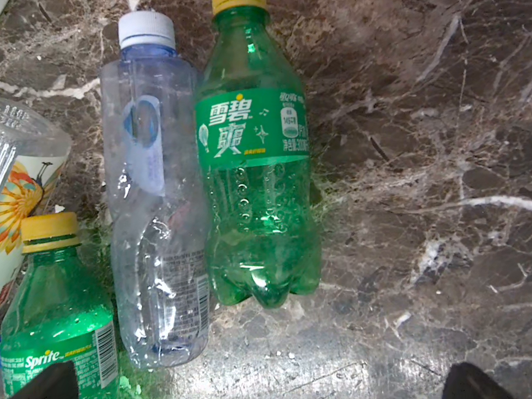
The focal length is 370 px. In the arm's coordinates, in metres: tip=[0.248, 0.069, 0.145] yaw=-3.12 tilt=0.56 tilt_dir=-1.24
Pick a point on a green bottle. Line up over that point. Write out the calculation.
Green bottle: pixel (258, 172)
Going straight down, the gripper lands at: (293, 293)
Offset right in the image ≈ -0.015 m
Offset up in the image ≈ 0.055 m
Image right, in the arm's axes = (cos(yaw), sin(yaw)) = (cos(-3.12), sin(-3.12)) = (-1.000, -0.022)
Image up, in the arm's axes = (-sin(yaw), cos(yaw)) = (0.022, -1.000)
Move = offset right * image right + offset up * image up = -0.015 * (-1.000, -0.022) + 0.055 * (0.022, -1.000) = (0.016, -0.055) m
Goal = tip + move = (0.248, 0.069) + (0.016, -0.055) = (0.264, 0.014) m
Distance to move = sqrt(0.016^2 + (-0.055)^2) = 0.057 m
Already lined up (within 0.02 m)? 0.057 >= 0.02, so no
